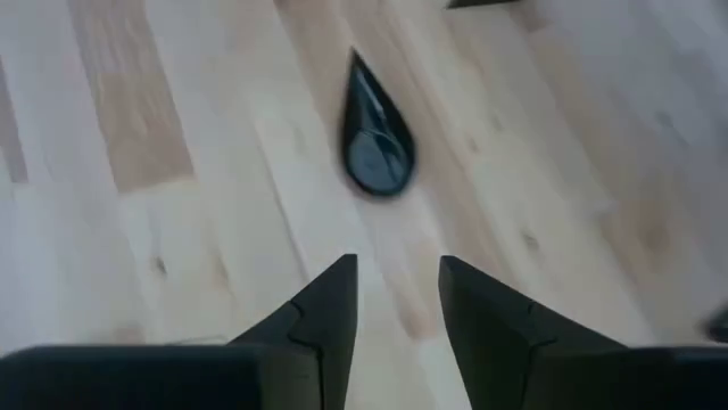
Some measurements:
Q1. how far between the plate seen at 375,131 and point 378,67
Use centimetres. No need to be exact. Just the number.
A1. 5

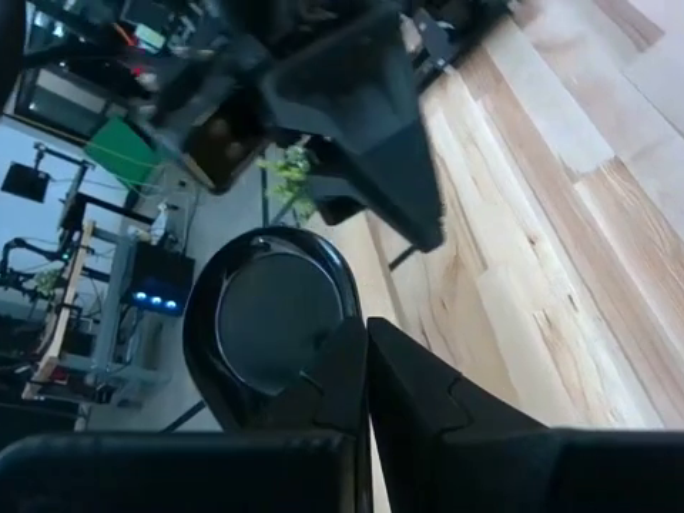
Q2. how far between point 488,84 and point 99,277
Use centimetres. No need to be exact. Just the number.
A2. 370

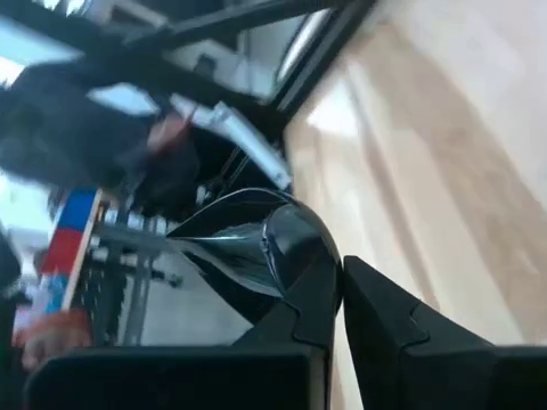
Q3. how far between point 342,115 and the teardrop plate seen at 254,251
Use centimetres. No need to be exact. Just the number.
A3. 35

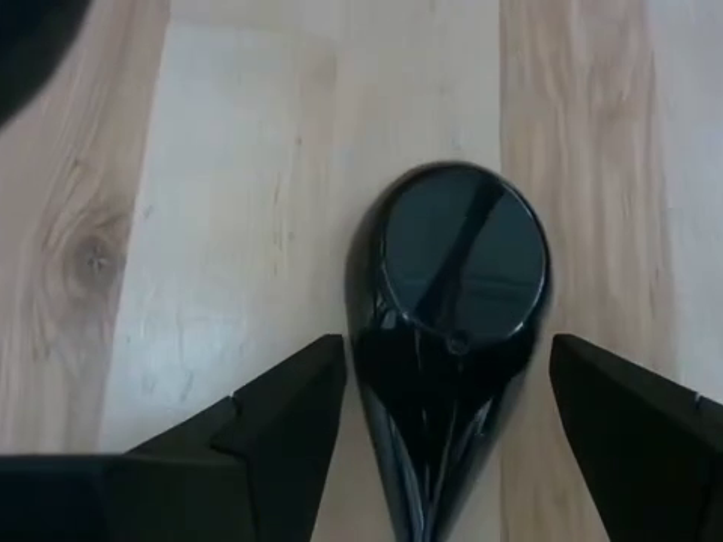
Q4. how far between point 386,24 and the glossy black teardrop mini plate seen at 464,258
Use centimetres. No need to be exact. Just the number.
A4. 7

